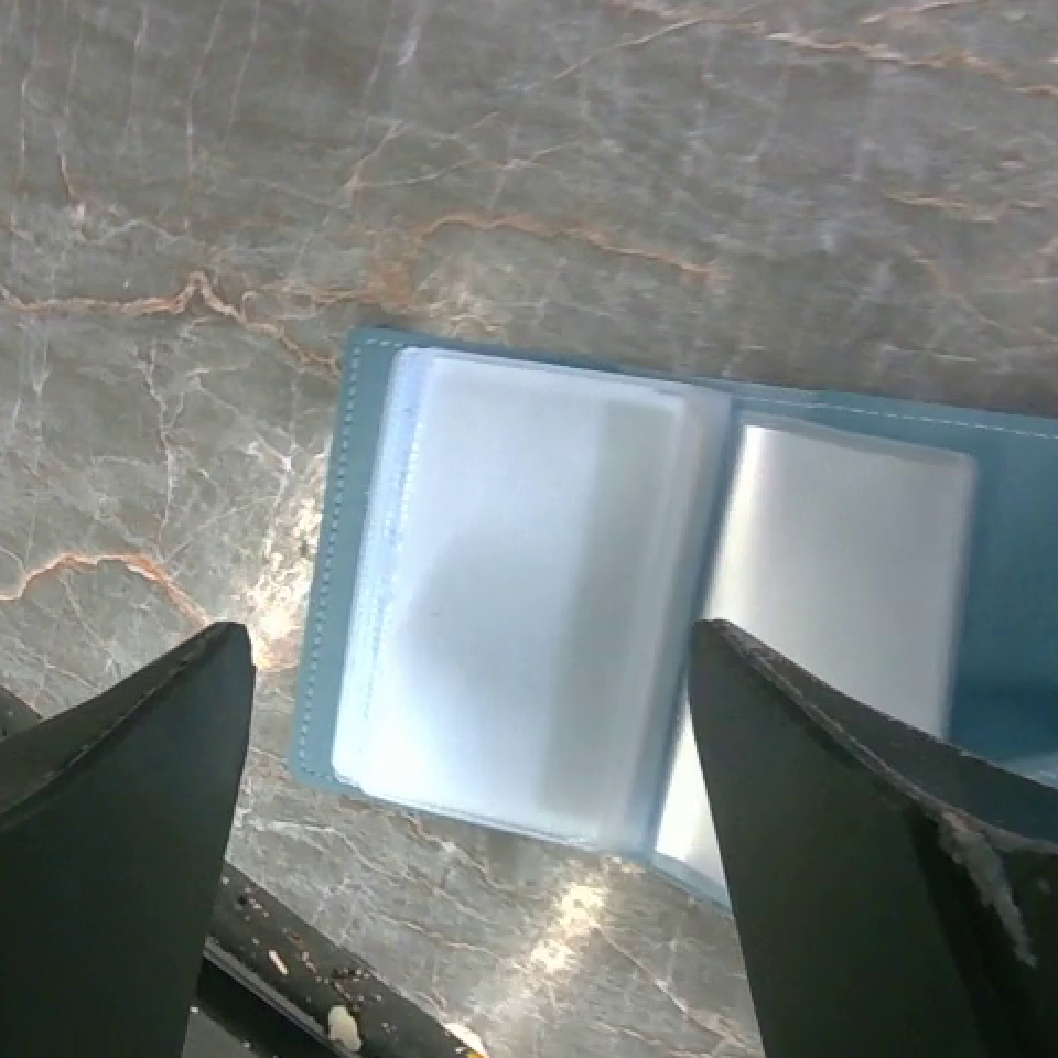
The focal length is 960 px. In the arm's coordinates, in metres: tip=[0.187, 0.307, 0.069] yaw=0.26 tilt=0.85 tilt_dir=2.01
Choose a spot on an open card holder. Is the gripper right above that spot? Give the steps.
Open card holder: at (585, 554)
Spot straight below the gripper: (517, 604)
Gap right in the image ≈ 0.014 m
Gap up in the image ≈ 0.011 m
Image right, in the arm's axes = (cos(yaw), sin(yaw)) = (cos(0.26), sin(0.26)) = (0.966, 0.257)
Image up, in the arm's axes = (-sin(yaw), cos(yaw)) = (-0.257, 0.966)
Move = gap right × image right + gap up × image up = 0.014 × (0.966, 0.257) + 0.011 × (-0.257, 0.966) = (0.011, 0.014) m
Goal = tip + move = (0.187, 0.307) + (0.011, 0.014) = (0.198, 0.321) m
Distance to move = √(0.011² + 0.014²) = 0.018 m
Lined up (within 0.02 m)? 0.018 < 0.02, so yes
